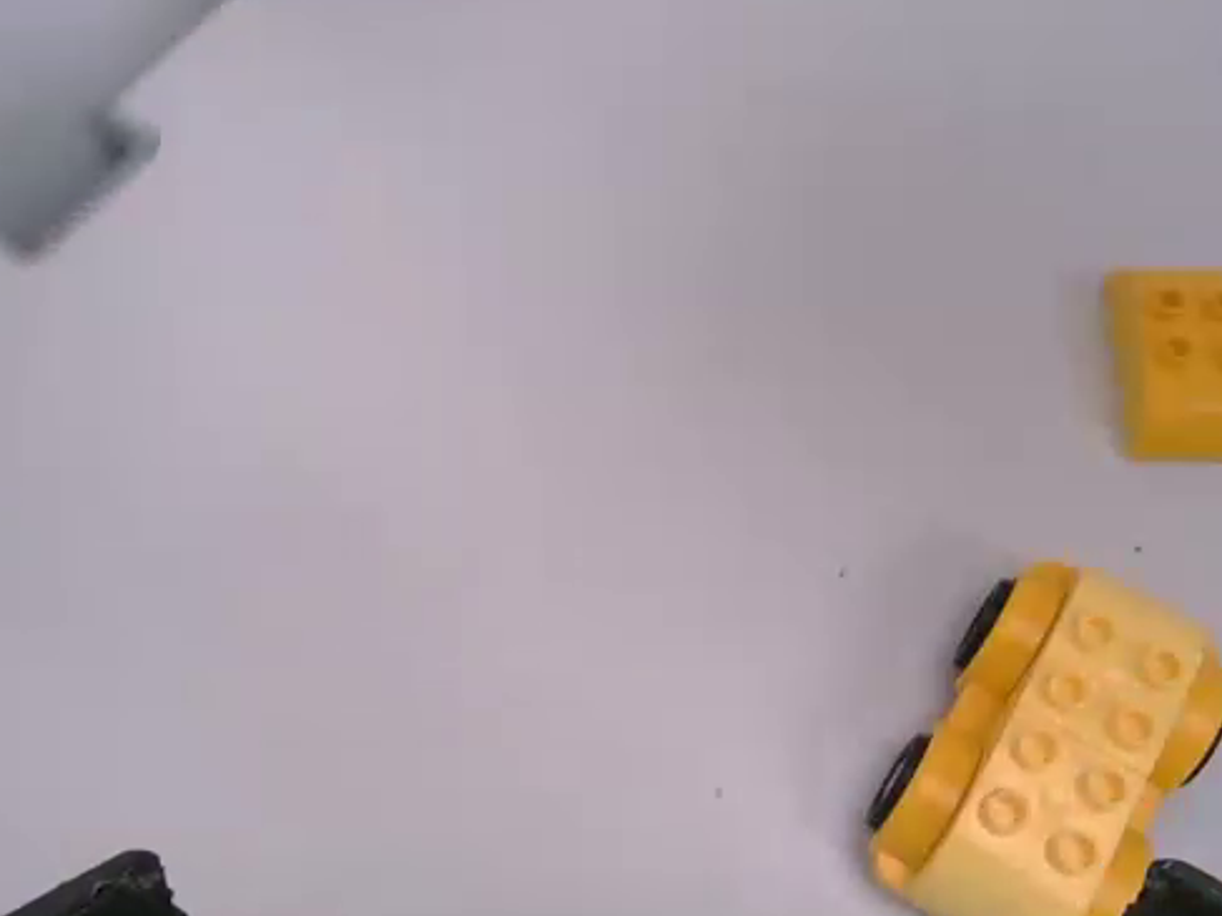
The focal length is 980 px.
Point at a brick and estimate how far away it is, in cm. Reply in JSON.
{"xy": [1188, 367], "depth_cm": 27.5}
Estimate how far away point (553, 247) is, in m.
0.325
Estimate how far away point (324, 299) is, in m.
0.322
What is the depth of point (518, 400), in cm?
30.4
